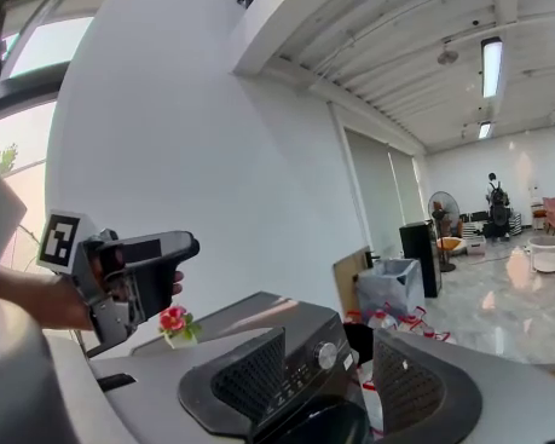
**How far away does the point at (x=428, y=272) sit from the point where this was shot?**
Close to 1787 mm.

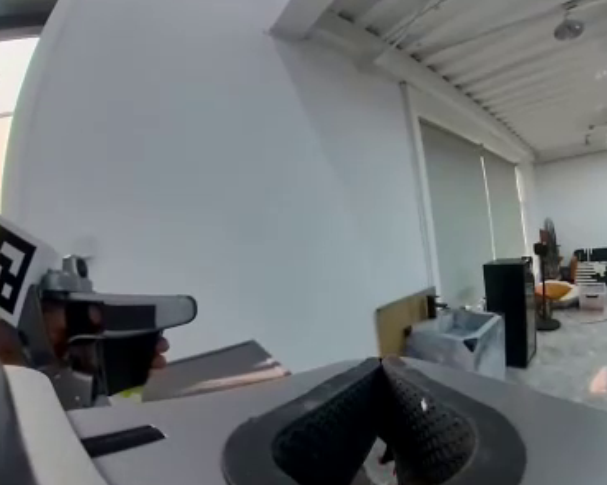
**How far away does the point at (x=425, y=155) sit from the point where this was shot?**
Close to 2059 mm.

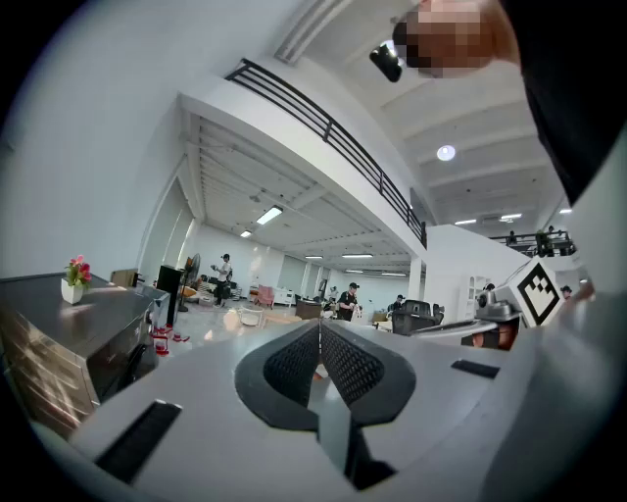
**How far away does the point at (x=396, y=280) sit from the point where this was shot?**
Close to 6513 mm.

